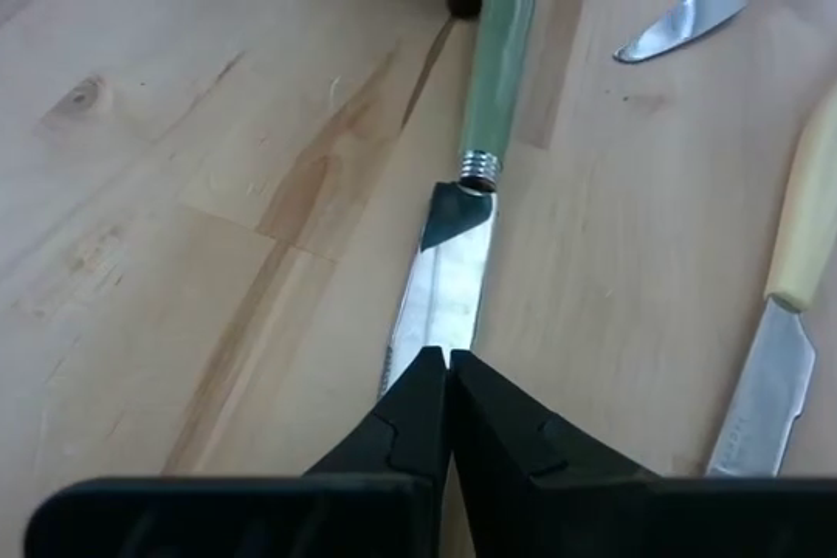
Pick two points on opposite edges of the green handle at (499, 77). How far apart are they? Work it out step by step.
Real size ≈ 1.1 cm
Opposite edges: (473, 72), (520, 81)
Size in pixels = √((520 − 473)² + (81 − 72)²) = 48 px
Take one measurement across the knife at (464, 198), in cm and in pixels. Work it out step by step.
Real size ≈ 1.3 cm
Opposite edges: (434, 190), (497, 207)
Size in pixels = √((497 − 434)² + (207 − 190)²) = 65 px
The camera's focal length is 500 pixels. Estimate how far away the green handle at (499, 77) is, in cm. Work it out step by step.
Distance = focal length × real size ÷ size in pixels = 500 × 1.1 ÷ 48 = 11.5 cm
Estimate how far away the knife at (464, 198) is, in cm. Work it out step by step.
Distance = focal length × real size ÷ size in pixels = 500 × 1.3 ÷ 65 = 10.0 cm
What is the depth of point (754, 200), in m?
0.121
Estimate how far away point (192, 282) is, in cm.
8.4
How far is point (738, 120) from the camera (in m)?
0.131
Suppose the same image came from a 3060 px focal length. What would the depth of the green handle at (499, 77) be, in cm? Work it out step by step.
Distance = focal length × real size ÷ size in pixels = 3060 × 1.1 ÷ 48 = 70.1 cm
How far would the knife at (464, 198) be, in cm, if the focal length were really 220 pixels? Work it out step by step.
Distance = focal length × real size ÷ size in pixels = 220 × 1.3 ÷ 65 = 4.4 cm
